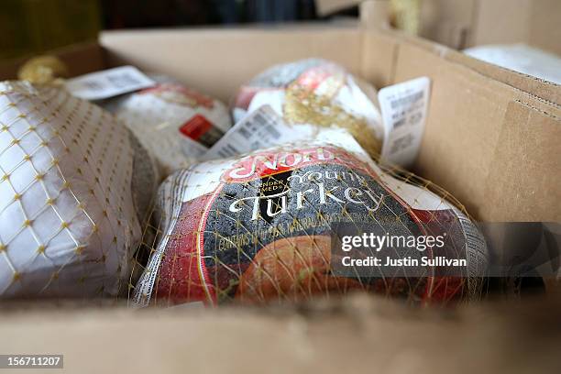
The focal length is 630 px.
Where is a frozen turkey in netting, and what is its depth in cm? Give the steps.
Pixel: (297, 228)
Opposite edges: (159, 231), (476, 228)
Size in pixels = √((476 − 159)² + (231 − 228)²) = 317 px
Actual size ≈ 24.0 cm
Depth = focal length × actual size / size in pixels = 630 × 24.0 / 317 = 47.7 cm
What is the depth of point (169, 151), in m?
0.674
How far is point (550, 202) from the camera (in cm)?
45.9
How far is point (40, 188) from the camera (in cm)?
45.7
